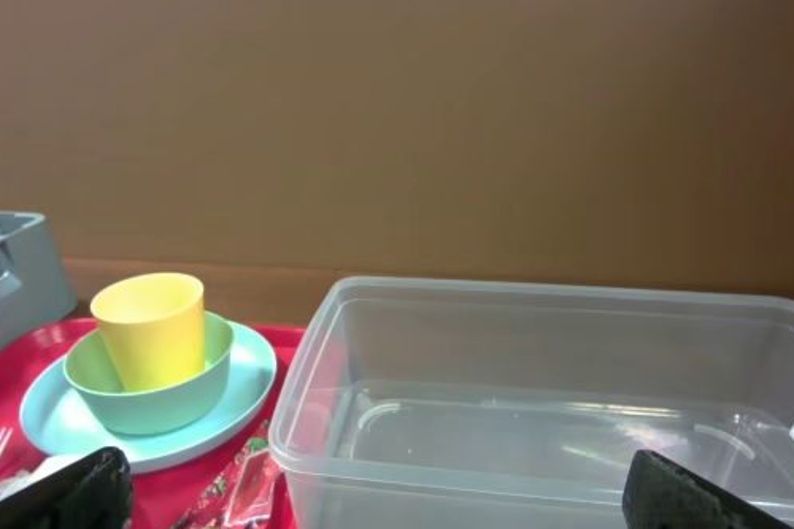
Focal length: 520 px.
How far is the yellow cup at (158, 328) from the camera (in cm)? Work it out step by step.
Physical size ~ 6.6 cm
Edge pixels: (106, 346), (204, 314)
Size in pixels = sqrt((204 - 106)**2 + (346 - 314)**2) = 103 px
Depth = focal length * physical size / size in pixels = 520 * 6.6 / 103 = 33.3 cm
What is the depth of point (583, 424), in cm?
36.9
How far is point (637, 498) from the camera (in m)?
0.091
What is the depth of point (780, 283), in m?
0.578
